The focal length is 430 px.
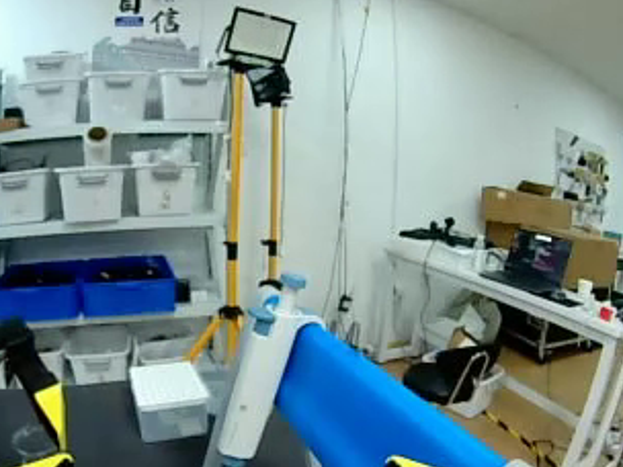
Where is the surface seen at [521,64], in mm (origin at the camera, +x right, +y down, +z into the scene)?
(1933, -1578, 3384)

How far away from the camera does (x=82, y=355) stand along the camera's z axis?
1.692 metres

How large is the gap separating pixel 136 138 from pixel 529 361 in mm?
2952

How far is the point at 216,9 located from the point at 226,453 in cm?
253.5

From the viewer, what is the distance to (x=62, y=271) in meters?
1.969

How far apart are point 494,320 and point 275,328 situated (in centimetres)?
300.8

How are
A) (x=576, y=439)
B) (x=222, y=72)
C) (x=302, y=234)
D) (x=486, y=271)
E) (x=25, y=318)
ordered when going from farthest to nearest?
(x=302, y=234) → (x=486, y=271) → (x=222, y=72) → (x=25, y=318) → (x=576, y=439)

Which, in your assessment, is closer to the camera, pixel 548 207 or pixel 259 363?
pixel 259 363

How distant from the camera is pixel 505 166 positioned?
337.9cm

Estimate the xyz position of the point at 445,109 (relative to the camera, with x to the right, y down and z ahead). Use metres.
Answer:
(1.015, -0.941, 3.045)

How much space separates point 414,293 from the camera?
3024mm

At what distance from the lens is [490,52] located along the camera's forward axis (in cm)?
320.5

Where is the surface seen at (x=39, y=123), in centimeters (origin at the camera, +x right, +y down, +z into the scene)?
(-115.0, -53.7, 159.5)

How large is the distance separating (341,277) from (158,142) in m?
1.422

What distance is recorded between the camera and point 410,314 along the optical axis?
9.949 feet

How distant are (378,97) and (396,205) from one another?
29.19 inches

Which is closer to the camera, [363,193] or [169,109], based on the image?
[169,109]

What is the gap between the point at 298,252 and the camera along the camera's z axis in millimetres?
2649

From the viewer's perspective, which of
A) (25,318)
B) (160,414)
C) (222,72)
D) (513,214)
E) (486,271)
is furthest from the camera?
(513,214)

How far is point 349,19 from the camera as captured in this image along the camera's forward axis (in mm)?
2641

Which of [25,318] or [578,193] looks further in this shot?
[578,193]

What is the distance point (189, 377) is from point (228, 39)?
1395 millimetres

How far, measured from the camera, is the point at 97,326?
1955mm
